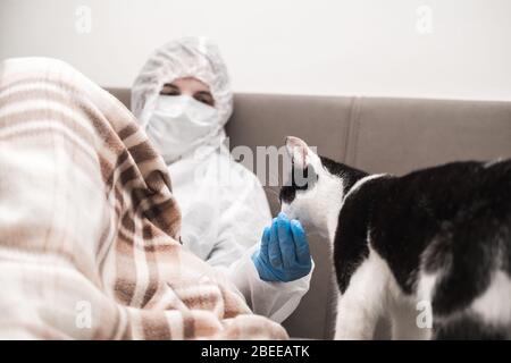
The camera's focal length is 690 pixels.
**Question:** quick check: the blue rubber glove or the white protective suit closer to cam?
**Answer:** The blue rubber glove is in front.

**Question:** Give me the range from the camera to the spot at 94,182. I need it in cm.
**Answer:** The camera is 97 centimetres from the spot at 94,182.

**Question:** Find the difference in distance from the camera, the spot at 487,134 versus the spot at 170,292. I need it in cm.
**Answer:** 50 centimetres farther.

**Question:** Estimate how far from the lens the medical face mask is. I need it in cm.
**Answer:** Somewhere near 166 centimetres.

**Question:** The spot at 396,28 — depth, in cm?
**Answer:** Looks like 165 centimetres.

